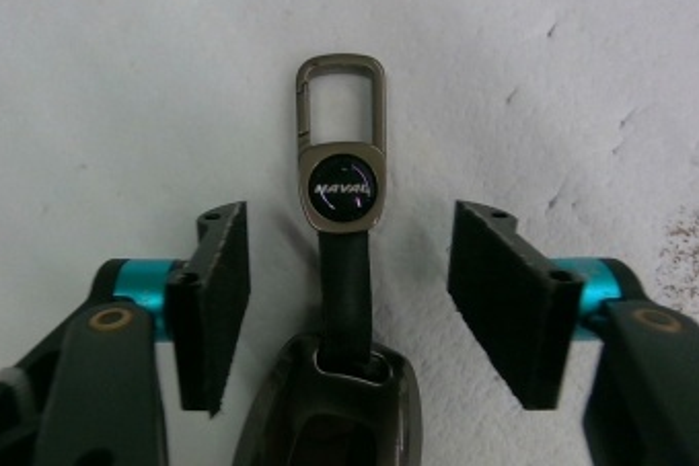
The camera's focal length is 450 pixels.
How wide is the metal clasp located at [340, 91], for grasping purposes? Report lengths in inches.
Roughly 0.8 in.
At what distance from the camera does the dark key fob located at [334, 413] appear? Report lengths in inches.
The depth is 3.6 in.
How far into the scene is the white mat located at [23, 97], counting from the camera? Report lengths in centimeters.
11.3 cm from the camera.
